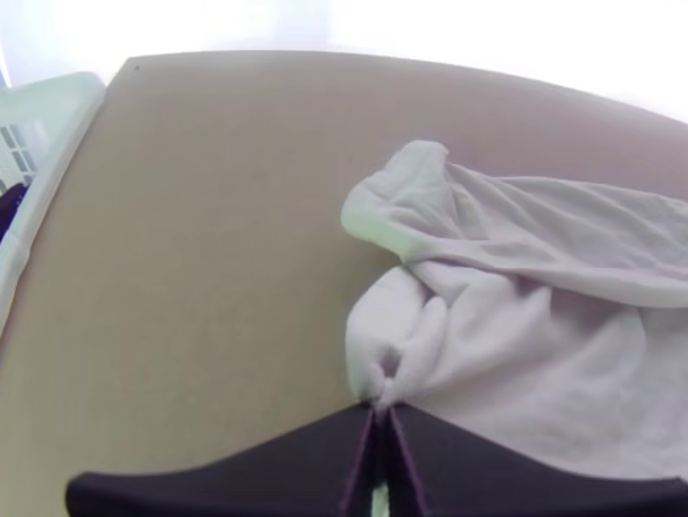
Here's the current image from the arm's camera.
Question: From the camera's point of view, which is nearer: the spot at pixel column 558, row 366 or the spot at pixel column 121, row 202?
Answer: spot at pixel column 558, row 366

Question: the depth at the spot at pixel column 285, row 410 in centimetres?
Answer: 23.0

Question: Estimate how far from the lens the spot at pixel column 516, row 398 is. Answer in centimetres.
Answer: 22.5

